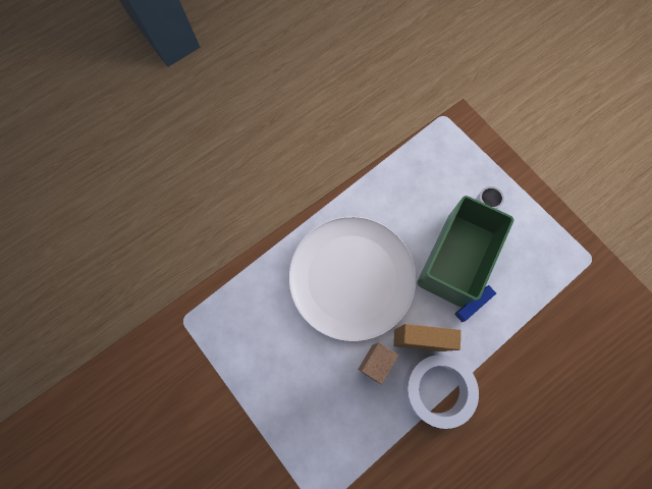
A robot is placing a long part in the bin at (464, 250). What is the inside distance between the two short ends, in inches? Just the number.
5.8

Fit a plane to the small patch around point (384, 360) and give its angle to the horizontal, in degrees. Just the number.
0

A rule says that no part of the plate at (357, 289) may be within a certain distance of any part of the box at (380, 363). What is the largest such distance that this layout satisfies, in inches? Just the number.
0.4

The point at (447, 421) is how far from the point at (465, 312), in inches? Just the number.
7.0

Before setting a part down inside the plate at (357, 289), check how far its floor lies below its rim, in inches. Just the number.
0.6

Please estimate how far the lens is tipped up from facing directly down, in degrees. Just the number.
16

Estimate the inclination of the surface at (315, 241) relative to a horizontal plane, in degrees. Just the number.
20

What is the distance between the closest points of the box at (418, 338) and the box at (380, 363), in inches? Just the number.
0.7

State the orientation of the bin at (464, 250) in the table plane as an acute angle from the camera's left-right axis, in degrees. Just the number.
62

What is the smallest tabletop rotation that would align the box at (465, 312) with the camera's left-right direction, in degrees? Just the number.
39

